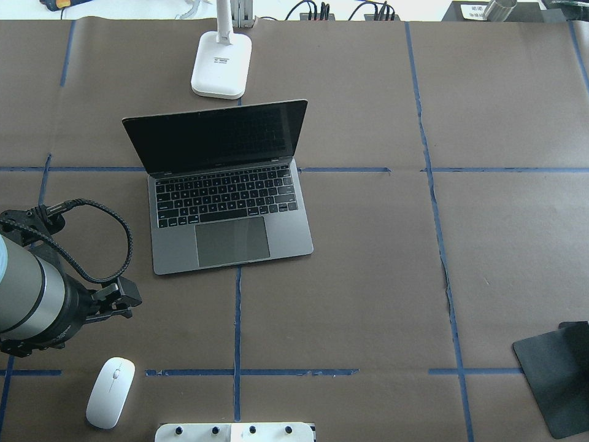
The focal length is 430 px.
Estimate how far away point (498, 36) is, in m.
1.03
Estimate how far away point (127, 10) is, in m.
1.19
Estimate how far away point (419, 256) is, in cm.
83.3
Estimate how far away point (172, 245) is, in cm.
82.8
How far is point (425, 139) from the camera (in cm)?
93.0
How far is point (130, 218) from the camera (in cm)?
85.5
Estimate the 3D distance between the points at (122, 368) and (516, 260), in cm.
76.1
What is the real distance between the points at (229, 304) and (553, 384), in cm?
59.1
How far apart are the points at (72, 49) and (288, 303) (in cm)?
76.2
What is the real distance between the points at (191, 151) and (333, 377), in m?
0.52
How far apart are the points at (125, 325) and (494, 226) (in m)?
0.74
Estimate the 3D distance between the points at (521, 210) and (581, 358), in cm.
28.8
